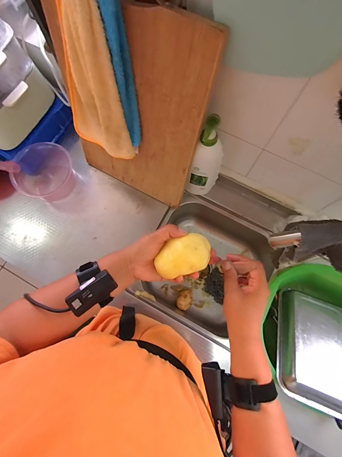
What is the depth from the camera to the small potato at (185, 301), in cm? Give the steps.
Edge pixels: (184, 288), (184, 311)
Actual size across the view ≈ 7.7 cm
Size in the image = 311 - 288 = 23 px
Focal length ≈ 230 px
Distance from the camera = focal length * actual size / size in the image = 230 * 7.7 / 23 = 77.0 cm
